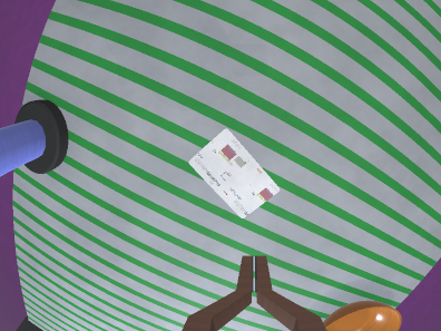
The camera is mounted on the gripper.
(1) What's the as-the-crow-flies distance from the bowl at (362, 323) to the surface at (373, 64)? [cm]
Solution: About 37.9 cm.
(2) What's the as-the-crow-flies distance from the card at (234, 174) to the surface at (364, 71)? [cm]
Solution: About 17.2 cm.
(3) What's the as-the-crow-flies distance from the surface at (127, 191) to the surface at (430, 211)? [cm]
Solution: About 38.0 cm.
